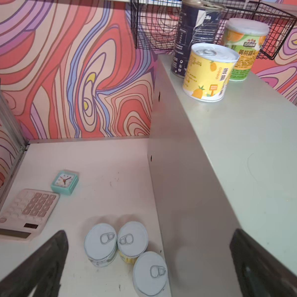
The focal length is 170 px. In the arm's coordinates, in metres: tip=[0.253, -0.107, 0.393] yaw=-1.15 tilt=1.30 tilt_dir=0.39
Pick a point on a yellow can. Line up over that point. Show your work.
Yellow can: at (209, 71)
Spot straight below the gripper: (141, 262)
Offset right in the image ≈ 0.091 m
Offset up in the image ≈ 0.217 m
Image right, in the arm's axes = (cos(yaw), sin(yaw)) = (cos(-1.15), sin(-1.15)) = (0.408, -0.913)
Image up, in the arm's axes = (-sin(yaw), cos(yaw)) = (0.913, 0.408)
Move = offset right × image right + offset up × image up = 0.091 × (0.408, -0.913) + 0.217 × (0.913, 0.408) = (0.235, 0.005) m
Target = tip + move = (0.253, -0.107) + (0.235, 0.005) = (0.488, -0.102) m
Distance to move = √(0.235² + 0.005²) = 0.235 m
Lined up before moving (within 0.02 m)? 0.235 ≥ 0.02, so no
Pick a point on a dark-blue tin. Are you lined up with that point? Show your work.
Dark-blue tin: at (195, 33)
Spot straight below the gripper: (141, 262)
Offset right in the image ≈ 0.075 m
Offset up in the image ≈ 0.285 m
Image right, in the arm's axes = (cos(yaw), sin(yaw)) = (cos(-1.15), sin(-1.15)) = (0.408, -0.913)
Image up, in the arm's axes = (-sin(yaw), cos(yaw)) = (0.913, 0.408)
Move = offset right × image right + offset up × image up = 0.075 × (0.408, -0.913) + 0.285 × (0.913, 0.408) = (0.291, 0.048) m
Target = tip + move = (0.253, -0.107) + (0.291, 0.048) = (0.544, -0.059) m
Distance to move = √(0.291² + 0.048²) = 0.295 m
Lined up (within 0.02 m)? 0.295 ≥ 0.02, so no
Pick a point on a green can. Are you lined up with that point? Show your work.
Green can: at (243, 49)
Spot straight below the gripper: (141, 262)
Offset right in the image ≈ 0.176 m
Offset up in the image ≈ 0.299 m
Image right, in the arm's axes = (cos(yaw), sin(yaw)) = (cos(-1.15), sin(-1.15)) = (0.408, -0.913)
Image up, in the arm's axes = (-sin(yaw), cos(yaw)) = (0.913, 0.408)
Move = offset right × image right + offset up × image up = 0.176 × (0.408, -0.913) + 0.299 × (0.913, 0.408) = (0.345, -0.039) m
Target = tip + move = (0.253, -0.107) + (0.345, -0.039) = (0.598, -0.146) m
Distance to move = √(0.345² + (-0.039)²) = 0.347 m
Lined up (within 0.02 m)? 0.347 ≥ 0.02, so no
